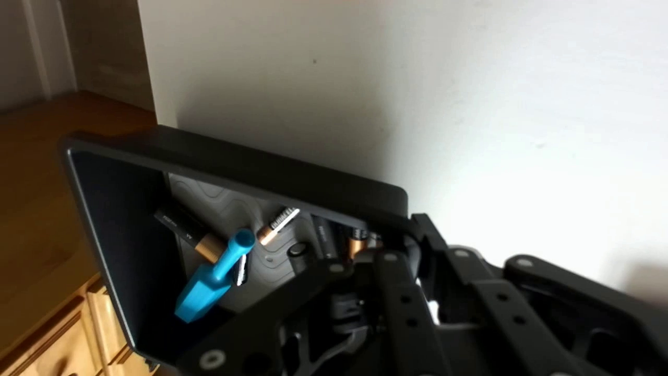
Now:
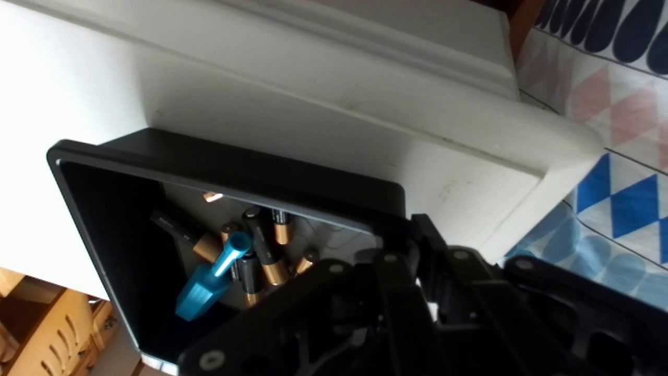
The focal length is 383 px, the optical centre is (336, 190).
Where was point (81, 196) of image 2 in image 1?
moved
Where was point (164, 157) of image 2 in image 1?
moved
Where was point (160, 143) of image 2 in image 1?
moved
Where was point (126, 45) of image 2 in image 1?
out of view
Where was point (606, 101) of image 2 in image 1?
out of view
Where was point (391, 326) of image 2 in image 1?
on the gripper
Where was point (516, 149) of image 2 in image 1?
out of view
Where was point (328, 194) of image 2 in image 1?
moved
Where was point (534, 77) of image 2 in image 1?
out of view
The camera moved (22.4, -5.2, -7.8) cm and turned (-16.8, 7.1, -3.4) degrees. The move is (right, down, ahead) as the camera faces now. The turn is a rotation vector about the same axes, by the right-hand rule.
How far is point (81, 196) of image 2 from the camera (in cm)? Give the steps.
Same point in image 1: it moved, so can't triangulate
Depth by eye ≈ 19.0 cm
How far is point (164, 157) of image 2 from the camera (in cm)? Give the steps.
Same point in image 1: it moved, so can't triangulate
Depth by eye ≈ 17.8 cm
